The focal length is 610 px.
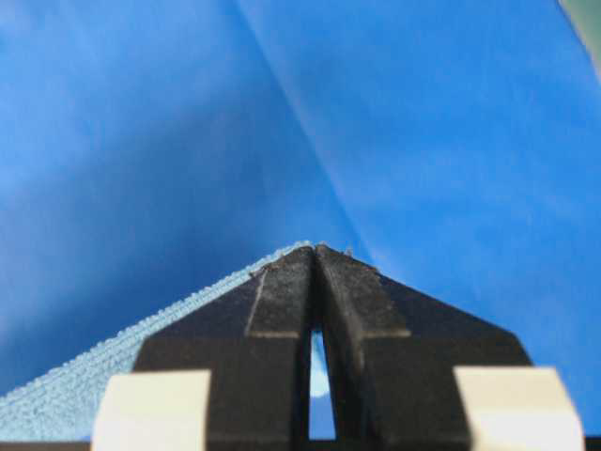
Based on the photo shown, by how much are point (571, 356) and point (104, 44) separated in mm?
310

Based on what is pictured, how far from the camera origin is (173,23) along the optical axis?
349 mm

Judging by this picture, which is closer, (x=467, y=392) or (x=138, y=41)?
(x=467, y=392)

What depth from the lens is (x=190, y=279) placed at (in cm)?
32.3

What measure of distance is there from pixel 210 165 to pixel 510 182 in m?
0.169

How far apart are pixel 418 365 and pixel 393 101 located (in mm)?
294

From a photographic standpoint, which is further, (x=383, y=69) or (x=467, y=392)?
(x=383, y=69)

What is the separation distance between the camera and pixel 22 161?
0.329 metres

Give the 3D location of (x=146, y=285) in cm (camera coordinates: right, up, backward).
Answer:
(-7.9, -2.7, -32.1)

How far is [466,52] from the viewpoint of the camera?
1.181 feet

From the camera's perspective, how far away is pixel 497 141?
1.153 ft

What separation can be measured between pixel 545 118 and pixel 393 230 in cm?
11.3

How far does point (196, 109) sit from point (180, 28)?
0.163 ft

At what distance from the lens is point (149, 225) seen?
0.328m

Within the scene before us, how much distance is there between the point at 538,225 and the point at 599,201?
0.039m

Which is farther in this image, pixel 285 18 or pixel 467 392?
pixel 285 18

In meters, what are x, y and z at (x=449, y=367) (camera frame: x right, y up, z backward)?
(0.019, -0.017, -0.076)

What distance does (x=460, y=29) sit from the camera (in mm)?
362

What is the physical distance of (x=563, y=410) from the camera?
0.068 metres

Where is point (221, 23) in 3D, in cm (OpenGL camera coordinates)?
(-4.3, 12.1, -35.1)

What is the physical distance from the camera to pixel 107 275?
0.321 metres
